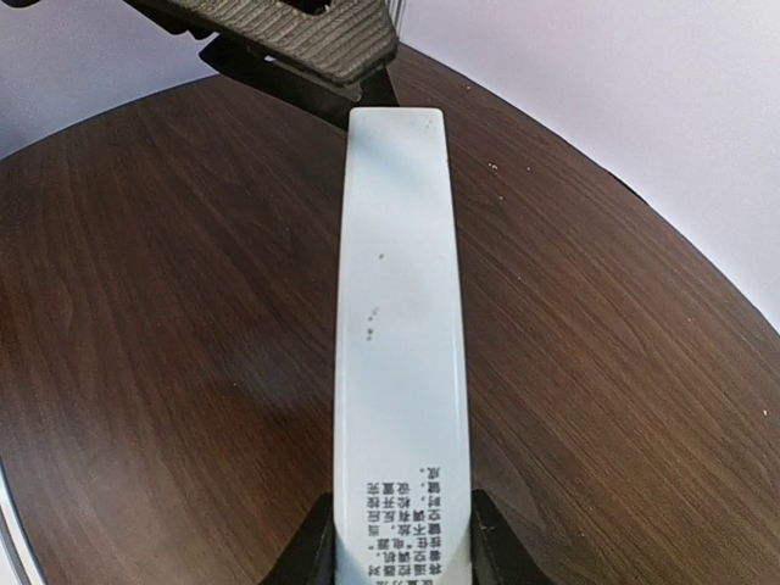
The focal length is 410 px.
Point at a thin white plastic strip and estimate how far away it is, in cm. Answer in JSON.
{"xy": [402, 478], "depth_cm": 7.8}
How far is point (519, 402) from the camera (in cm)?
27.2
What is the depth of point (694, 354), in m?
0.331
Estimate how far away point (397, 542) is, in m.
0.071
